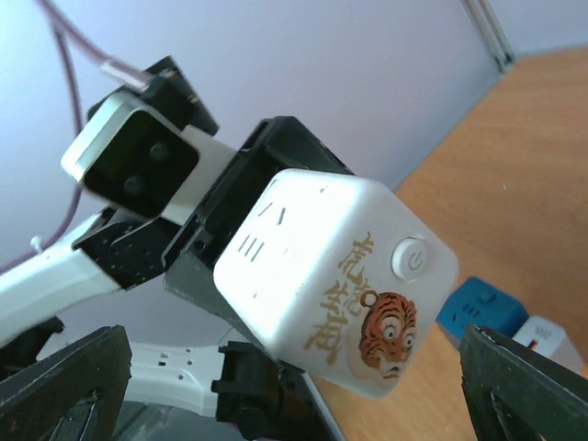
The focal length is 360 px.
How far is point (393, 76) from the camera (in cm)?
71.8
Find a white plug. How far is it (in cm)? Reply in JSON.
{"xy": [335, 276], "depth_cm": 9.7}
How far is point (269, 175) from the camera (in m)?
0.19
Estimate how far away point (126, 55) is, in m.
0.56
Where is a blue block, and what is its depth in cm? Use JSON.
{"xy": [479, 303], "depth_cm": 32.4}
